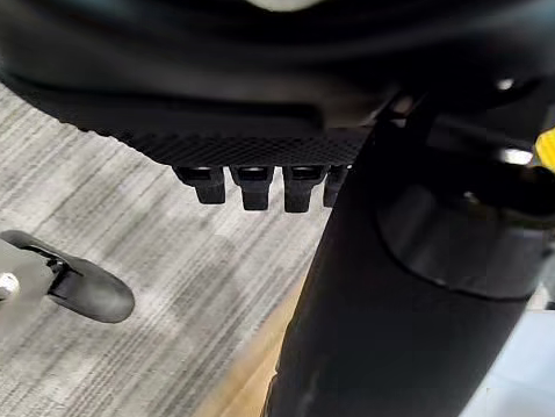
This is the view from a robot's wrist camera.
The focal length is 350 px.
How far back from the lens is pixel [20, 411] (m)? 0.48
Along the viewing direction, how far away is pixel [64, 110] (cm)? 7
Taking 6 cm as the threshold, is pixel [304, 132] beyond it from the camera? yes
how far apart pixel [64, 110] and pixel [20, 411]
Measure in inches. 24
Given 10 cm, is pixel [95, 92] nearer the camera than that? yes
